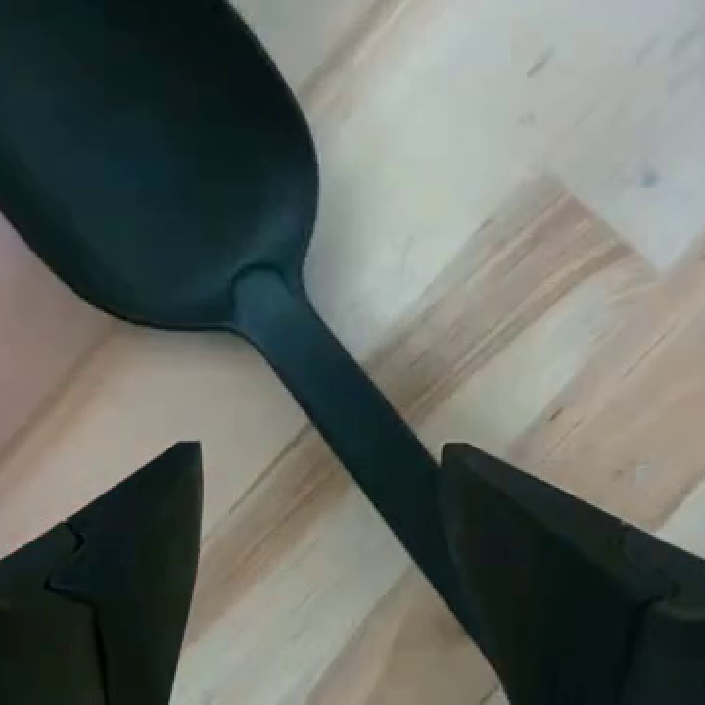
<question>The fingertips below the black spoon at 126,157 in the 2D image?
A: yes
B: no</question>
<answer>A</answer>
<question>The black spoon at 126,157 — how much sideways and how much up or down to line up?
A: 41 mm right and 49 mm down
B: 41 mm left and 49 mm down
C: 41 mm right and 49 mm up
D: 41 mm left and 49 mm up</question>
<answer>D</answer>
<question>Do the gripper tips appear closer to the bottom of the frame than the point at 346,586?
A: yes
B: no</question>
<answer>B</answer>
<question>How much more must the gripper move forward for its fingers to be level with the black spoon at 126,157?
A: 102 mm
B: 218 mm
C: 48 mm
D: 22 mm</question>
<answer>C</answer>
